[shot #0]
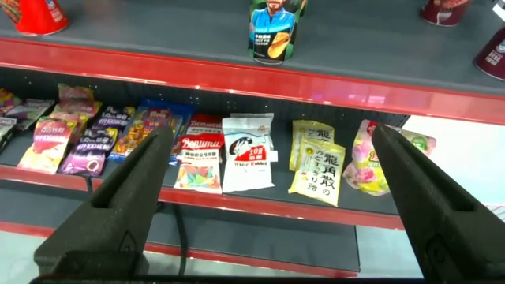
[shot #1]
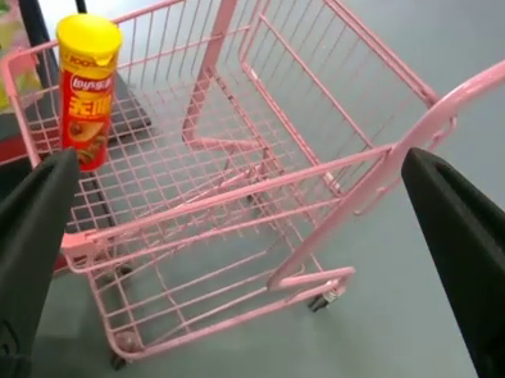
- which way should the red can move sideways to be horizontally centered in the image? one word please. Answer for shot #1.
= right
